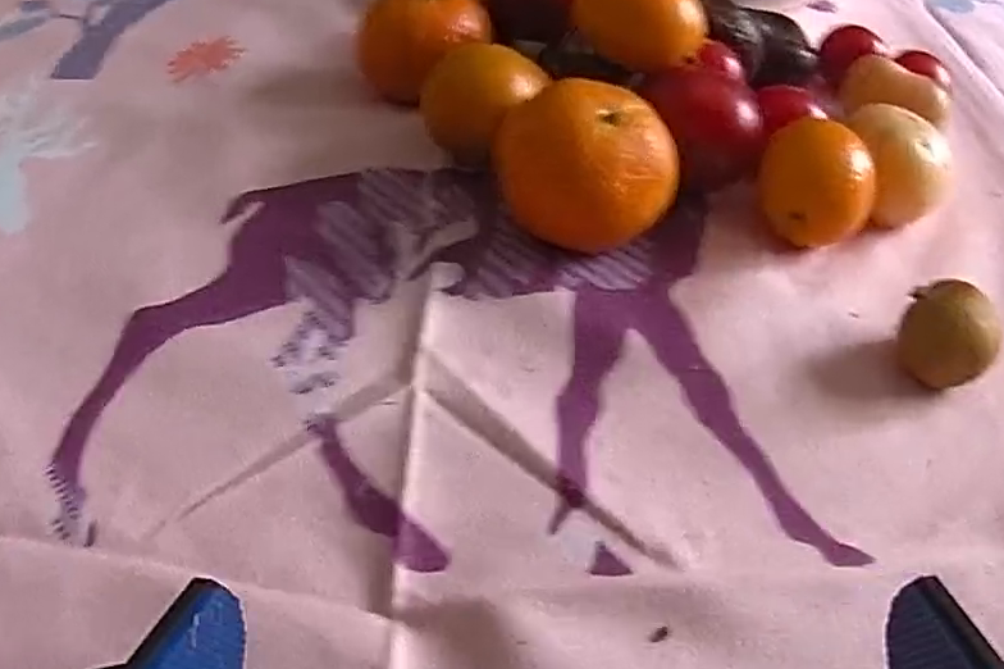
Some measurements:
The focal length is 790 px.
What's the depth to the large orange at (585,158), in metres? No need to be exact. about 0.19 metres
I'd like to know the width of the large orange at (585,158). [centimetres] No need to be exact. about 5 centimetres
